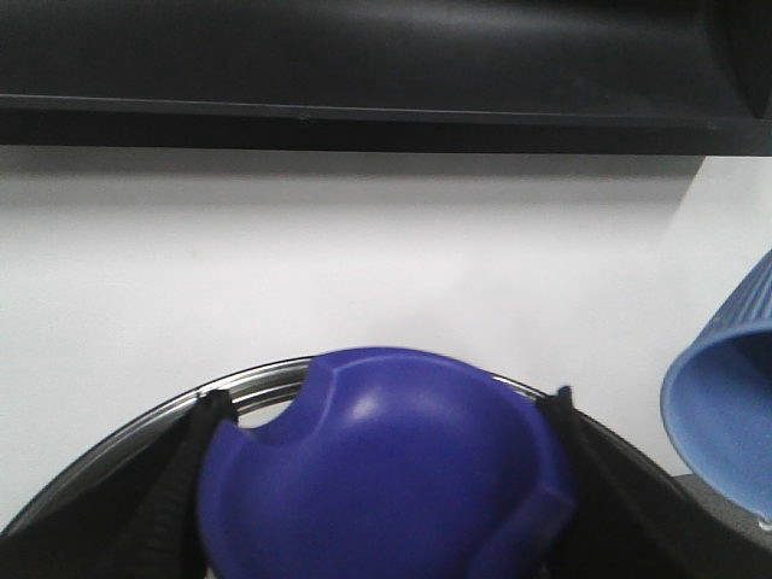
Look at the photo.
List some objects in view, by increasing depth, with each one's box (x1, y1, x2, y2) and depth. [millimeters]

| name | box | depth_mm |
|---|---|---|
| light blue cup | [661, 251, 772, 521] | 210 |
| black shelf | [0, 0, 772, 156] | 357 |

